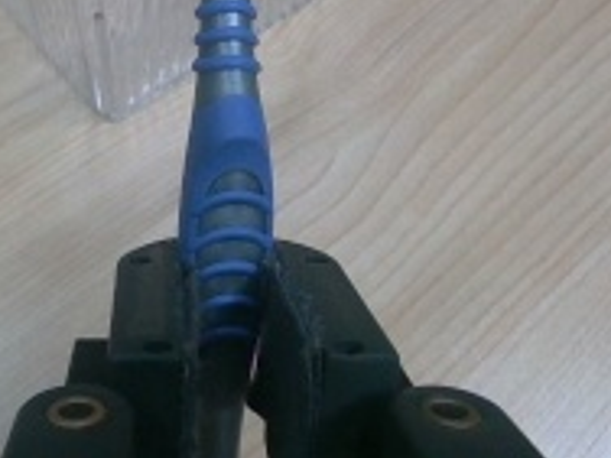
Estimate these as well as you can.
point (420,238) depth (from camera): 23.1 centimeters
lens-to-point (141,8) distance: 19.0 centimeters
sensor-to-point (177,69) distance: 23.0 centimeters
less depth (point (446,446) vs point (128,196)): Point (446,446)
